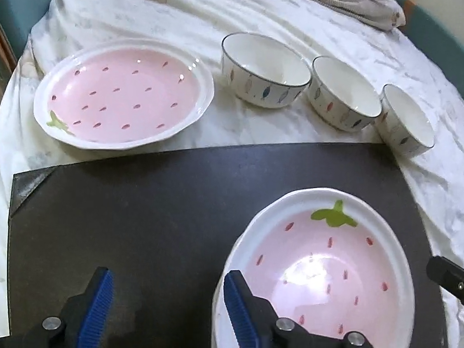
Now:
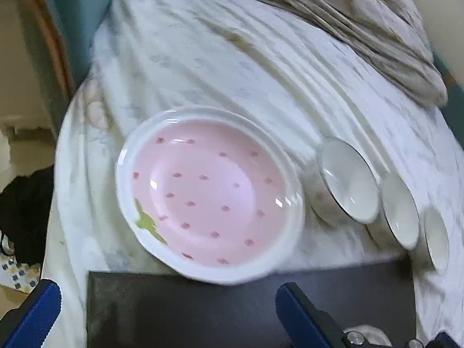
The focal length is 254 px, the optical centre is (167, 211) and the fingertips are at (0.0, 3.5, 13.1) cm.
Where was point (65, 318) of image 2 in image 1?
out of view
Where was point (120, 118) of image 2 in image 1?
[47, 68]
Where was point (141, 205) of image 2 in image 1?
[56, 115]
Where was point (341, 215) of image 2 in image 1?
[259, 84]
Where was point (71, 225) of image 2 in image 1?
[3, 146]
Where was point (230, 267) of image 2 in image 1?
[135, 141]
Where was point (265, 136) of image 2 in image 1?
[174, 49]
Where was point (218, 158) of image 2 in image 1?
[131, 75]
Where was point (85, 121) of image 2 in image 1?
[20, 76]
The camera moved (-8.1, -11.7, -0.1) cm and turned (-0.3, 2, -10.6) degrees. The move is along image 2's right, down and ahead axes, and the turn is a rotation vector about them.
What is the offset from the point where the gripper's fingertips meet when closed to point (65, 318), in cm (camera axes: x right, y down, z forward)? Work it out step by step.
In image 1: out of view, so can't triangulate
Depth ≈ 19.6 cm
Right of the camera ≈ -8.9 cm
Down from the camera ≈ 9.4 cm
From the fingertips = (right, down, depth) − fingertips = (-8.9, 9.4, 19.6) − (0.0, 3.5, 13.1) = (-8.9, 5.9, 6.5) cm
Between the fingers? no
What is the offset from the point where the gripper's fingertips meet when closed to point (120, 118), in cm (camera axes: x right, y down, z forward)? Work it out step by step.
In image 1: (47, 68)
Lens distortion: too large to triangulate
Depth ≈ 26.5 cm
Right of the camera ≈ -5.2 cm
Down from the camera ≈ -10.2 cm
From the fingertips = (right, down, depth) − fingertips = (-5.2, -10.2, 26.5) − (0.0, 3.5, 13.1) = (-5.2, -13.7, 13.4) cm
Between the fingers? no
